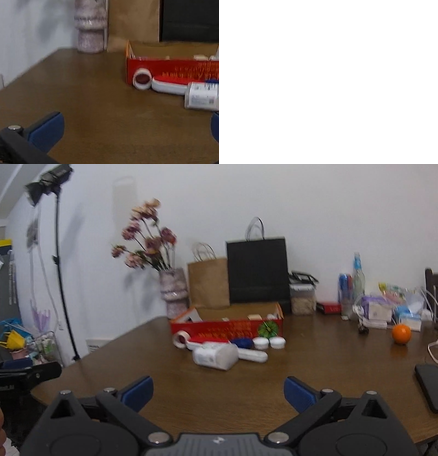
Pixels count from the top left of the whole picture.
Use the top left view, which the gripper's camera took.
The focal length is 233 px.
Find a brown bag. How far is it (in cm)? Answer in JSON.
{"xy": [134, 18], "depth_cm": 91.1}
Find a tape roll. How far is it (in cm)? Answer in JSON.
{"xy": [142, 79], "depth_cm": 56.1}
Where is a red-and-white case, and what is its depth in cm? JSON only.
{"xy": [170, 86], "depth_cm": 52.1}
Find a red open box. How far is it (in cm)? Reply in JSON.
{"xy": [183, 68], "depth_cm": 57.8}
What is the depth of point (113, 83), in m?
0.587
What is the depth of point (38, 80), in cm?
58.3
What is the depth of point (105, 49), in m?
0.962
